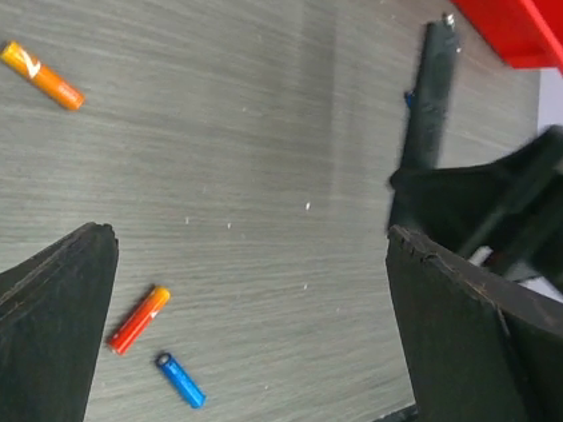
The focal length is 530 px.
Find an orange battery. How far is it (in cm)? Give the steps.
Position in the image: (14, 56)
Opposite edges: (5, 48), (80, 106)
Size in pixels = √((80 − 5)² + (106 − 48)²) = 95 px
Real size ≈ 4.2 cm
Distance from the camera = focal length × real size / size in pixels = 530 × 4.2 / 95 = 23.4 cm
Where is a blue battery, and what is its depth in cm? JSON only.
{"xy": [174, 371], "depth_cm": 30.6}
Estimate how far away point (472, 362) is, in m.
0.091
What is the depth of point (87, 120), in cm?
27.3
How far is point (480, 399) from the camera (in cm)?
8.8
